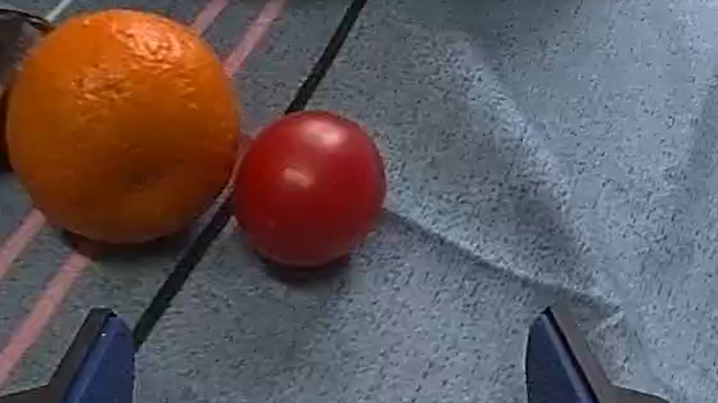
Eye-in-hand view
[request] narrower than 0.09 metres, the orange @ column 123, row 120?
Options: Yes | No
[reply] Yes
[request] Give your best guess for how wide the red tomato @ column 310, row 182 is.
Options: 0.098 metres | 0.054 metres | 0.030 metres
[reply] 0.030 metres
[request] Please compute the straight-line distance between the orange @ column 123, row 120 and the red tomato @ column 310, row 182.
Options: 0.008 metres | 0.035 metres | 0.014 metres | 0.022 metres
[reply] 0.035 metres
